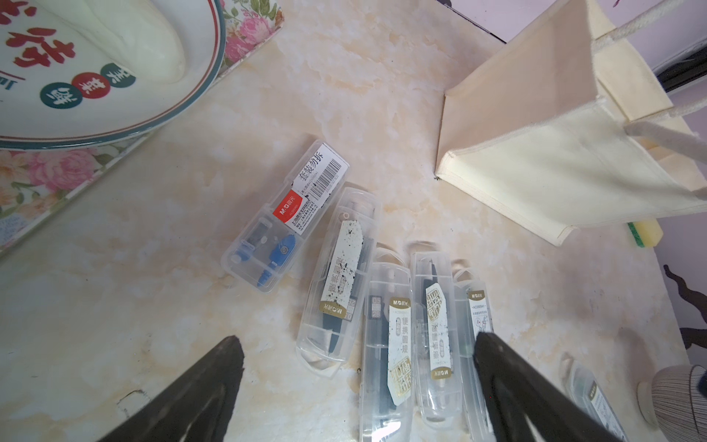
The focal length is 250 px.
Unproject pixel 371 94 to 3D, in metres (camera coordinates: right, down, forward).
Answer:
(0.018, -0.125, 0.280)

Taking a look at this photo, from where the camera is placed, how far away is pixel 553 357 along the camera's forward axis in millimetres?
301

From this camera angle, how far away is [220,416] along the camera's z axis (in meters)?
0.083

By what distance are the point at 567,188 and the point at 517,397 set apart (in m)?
0.275

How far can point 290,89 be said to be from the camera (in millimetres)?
237

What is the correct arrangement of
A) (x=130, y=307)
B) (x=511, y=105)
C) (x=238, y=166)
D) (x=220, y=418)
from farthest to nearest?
1. (x=511, y=105)
2. (x=238, y=166)
3. (x=130, y=307)
4. (x=220, y=418)

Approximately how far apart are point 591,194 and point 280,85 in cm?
33.9

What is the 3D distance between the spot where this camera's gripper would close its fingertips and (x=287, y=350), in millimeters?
110

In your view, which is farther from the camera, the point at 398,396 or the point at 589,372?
the point at 589,372

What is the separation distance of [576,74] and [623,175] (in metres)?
0.111

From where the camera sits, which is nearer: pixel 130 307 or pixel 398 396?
pixel 130 307

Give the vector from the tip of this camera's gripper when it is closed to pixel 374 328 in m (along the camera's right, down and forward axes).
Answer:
(0.015, 0.038, 0.106)

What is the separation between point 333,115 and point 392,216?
0.372 ft

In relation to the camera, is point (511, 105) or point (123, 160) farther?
point (511, 105)

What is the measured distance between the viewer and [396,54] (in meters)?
0.315

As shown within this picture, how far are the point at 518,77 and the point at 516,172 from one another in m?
0.087

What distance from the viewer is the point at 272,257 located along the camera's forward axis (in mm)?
178

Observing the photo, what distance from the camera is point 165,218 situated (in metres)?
0.170

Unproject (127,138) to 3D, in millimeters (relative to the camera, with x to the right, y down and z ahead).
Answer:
(-139, -42, 150)

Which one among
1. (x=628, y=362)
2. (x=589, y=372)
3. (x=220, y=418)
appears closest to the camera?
(x=220, y=418)

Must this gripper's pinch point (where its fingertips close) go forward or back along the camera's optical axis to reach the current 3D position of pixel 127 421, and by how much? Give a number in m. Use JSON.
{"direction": "back", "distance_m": 0.036}

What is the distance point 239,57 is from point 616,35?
1.059 feet

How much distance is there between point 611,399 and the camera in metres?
0.328

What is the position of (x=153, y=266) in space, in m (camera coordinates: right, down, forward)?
(-0.132, 0.033, 0.161)

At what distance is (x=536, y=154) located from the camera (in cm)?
23.2

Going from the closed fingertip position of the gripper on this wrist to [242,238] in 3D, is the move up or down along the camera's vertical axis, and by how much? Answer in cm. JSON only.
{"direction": "up", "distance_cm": 3.3}

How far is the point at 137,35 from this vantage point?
14.8 cm
